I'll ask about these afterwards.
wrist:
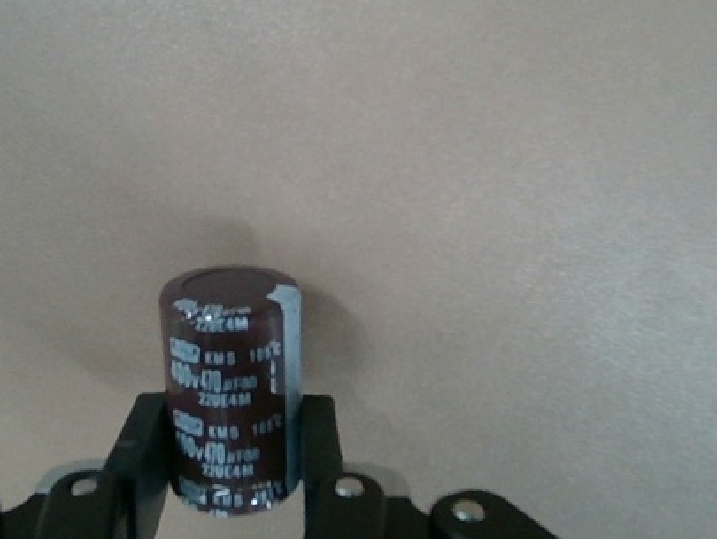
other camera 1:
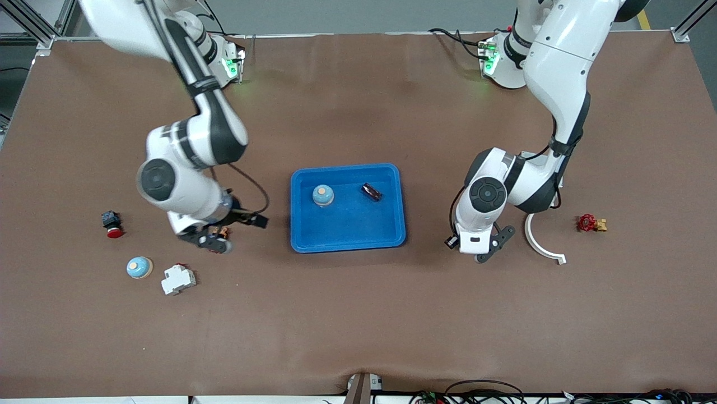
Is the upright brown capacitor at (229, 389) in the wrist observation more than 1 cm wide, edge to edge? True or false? True.
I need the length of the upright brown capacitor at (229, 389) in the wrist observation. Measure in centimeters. The true length of the upright brown capacitor at (229, 389) in the wrist observation, not its pixel size, is 5.1 cm.
